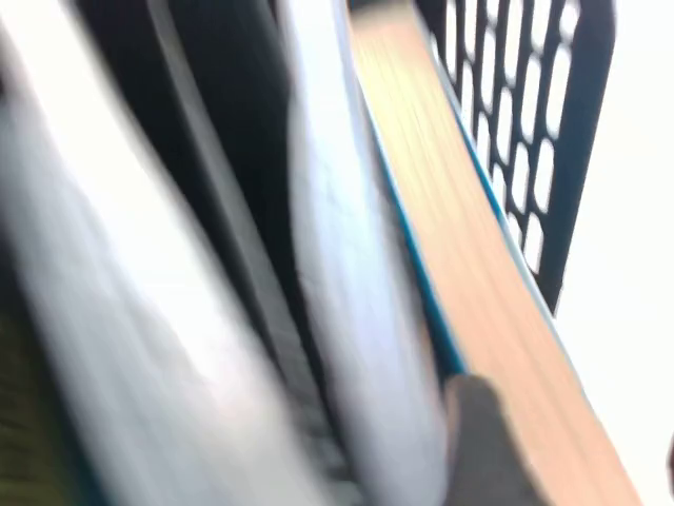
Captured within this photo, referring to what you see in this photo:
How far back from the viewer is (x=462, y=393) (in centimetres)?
10.4

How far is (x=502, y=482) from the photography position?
0.248ft

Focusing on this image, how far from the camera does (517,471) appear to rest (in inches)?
3.12
